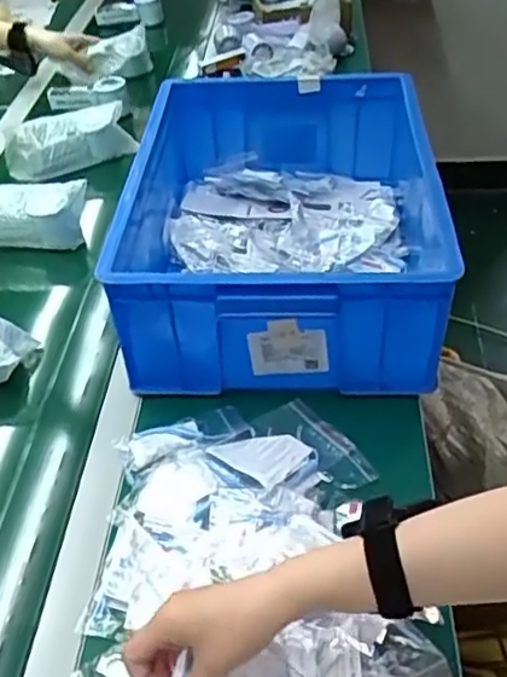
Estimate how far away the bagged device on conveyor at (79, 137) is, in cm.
116.8
